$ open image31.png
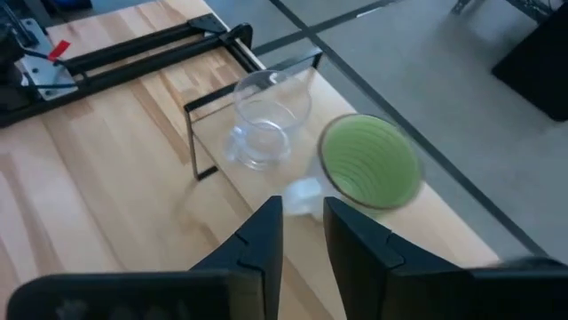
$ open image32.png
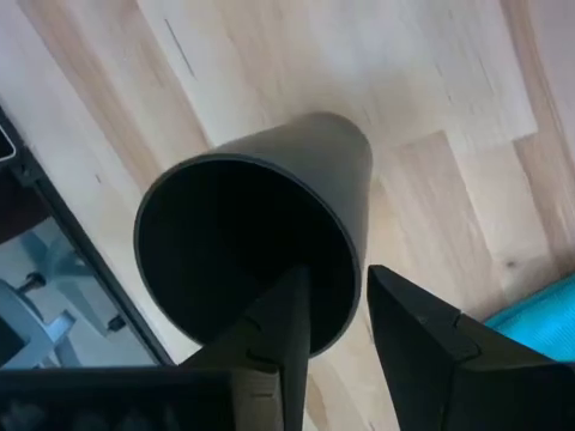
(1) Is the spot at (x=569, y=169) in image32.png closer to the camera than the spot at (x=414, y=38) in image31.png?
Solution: Yes.
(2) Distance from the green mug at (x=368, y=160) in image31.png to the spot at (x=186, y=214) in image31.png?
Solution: 0.29 metres.
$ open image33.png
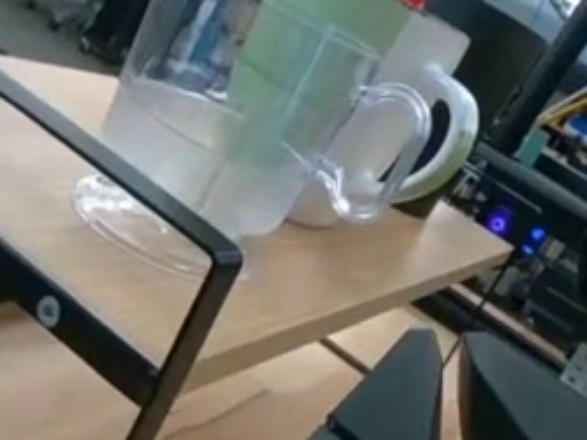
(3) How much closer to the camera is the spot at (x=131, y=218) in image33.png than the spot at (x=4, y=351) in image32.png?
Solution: 0.61 metres.
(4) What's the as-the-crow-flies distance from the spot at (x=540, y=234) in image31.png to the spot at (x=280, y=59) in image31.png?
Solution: 1.82 metres.
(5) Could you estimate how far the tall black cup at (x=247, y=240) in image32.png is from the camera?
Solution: 0.18 metres.
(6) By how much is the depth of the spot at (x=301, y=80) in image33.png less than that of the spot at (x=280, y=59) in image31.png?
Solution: 1.57 metres.
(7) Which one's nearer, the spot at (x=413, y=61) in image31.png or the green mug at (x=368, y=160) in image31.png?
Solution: The green mug at (x=368, y=160) in image31.png.
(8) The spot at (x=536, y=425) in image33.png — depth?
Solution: 0.07 metres.
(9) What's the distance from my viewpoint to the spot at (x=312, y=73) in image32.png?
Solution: 0.22 metres.
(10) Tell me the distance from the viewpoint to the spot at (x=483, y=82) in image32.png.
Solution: 0.20 metres.
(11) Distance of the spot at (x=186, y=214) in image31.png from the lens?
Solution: 0.43 metres.
